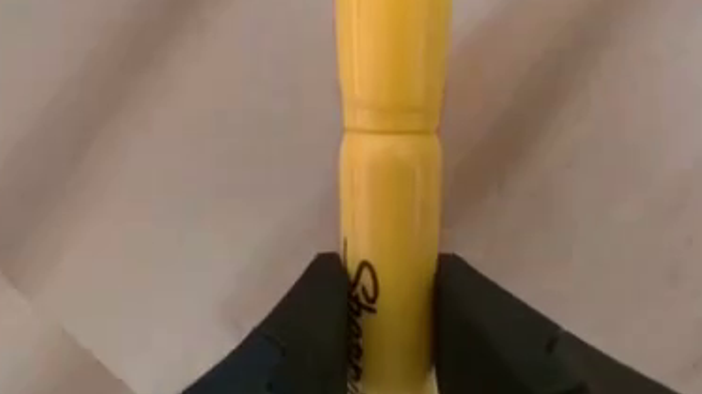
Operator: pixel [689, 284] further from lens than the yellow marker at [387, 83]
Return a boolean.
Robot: true
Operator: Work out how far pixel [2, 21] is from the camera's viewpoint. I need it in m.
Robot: 0.123 m
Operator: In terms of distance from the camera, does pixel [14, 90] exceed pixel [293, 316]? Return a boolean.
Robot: true
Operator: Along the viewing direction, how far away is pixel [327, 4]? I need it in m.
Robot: 0.116 m
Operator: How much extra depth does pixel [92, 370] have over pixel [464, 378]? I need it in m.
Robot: 0.056 m
